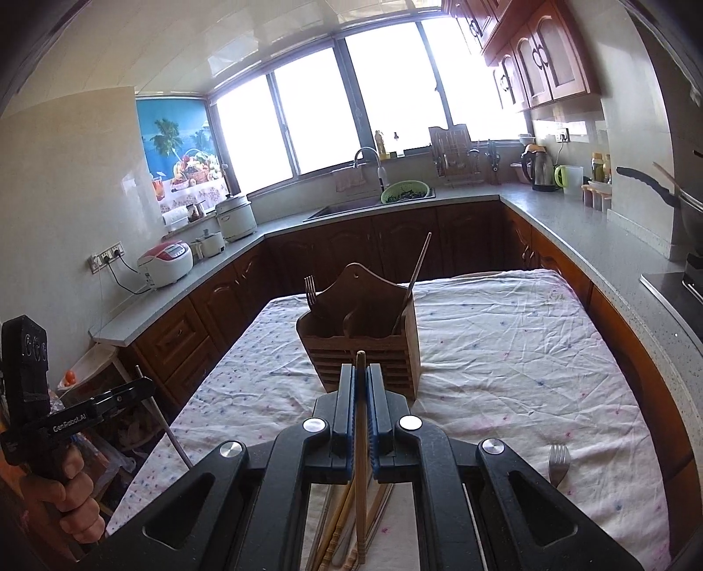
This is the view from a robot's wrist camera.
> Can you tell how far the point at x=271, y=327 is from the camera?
65.2 centimetres
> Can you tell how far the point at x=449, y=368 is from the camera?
39.9 centimetres
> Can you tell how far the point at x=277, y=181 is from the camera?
221.7 centimetres
